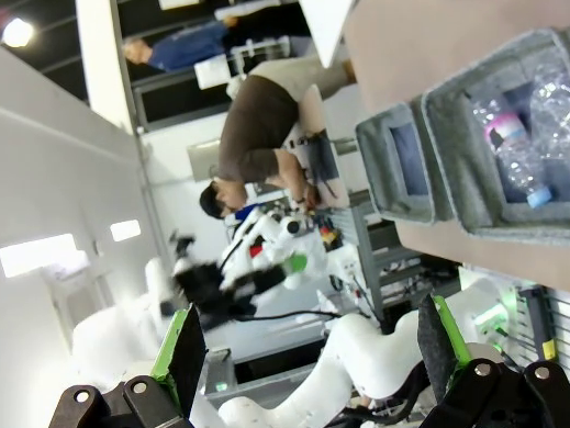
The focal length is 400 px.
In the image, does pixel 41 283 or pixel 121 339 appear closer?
pixel 121 339

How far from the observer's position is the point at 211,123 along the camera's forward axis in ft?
19.620

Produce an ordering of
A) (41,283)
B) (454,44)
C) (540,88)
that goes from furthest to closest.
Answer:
(41,283), (454,44), (540,88)

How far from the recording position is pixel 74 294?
271.4cm

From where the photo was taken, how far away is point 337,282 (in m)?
2.165

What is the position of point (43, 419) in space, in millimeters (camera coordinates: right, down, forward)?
(-1367, 1171, 1776)

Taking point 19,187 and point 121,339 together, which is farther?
point 19,187

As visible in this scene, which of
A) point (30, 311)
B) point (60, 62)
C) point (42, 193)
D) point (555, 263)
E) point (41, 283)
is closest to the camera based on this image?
point (555, 263)

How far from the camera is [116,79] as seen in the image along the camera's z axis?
538.3 cm

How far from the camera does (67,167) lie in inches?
126.31

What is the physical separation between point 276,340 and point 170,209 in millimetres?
2472

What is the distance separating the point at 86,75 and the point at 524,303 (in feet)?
20.169

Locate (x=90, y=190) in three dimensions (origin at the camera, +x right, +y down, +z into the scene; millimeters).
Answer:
(-1898, -225, 3626)

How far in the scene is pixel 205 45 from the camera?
2.972 metres

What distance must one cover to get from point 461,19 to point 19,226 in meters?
2.645

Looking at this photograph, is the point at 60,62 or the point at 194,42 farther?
the point at 60,62

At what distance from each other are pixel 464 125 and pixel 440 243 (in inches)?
12.62

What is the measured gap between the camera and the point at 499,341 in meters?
0.806

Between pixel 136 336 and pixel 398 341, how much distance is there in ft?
1.772

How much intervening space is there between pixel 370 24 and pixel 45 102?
10.274 feet

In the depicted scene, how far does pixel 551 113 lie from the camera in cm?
35.2

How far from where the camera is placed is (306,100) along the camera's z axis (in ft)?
6.549

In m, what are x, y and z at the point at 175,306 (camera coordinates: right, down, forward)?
(-0.136, 0.115, 0.479)
